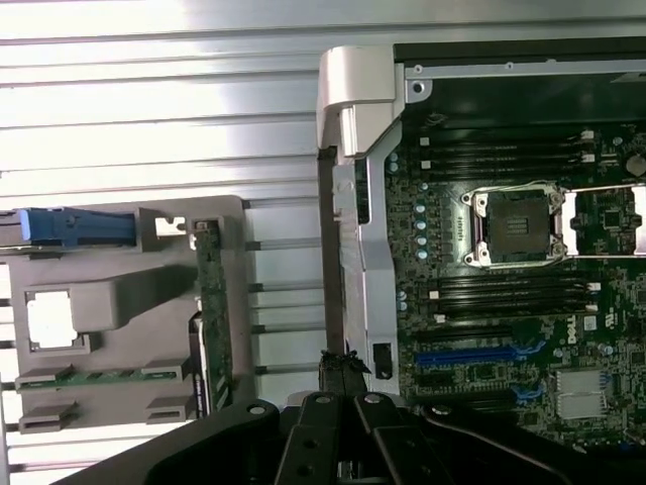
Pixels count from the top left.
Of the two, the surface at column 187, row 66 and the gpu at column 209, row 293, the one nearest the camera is the gpu at column 209, row 293.
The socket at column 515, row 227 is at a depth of 0.36 m.
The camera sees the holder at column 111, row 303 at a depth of 0.23 m.
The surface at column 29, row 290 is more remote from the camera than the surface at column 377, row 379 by 0.14 m.
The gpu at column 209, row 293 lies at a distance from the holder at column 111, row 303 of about 0.09 m.
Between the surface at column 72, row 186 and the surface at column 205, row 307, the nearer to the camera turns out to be the surface at column 205, row 307.
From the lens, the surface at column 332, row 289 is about 0.37 m away.
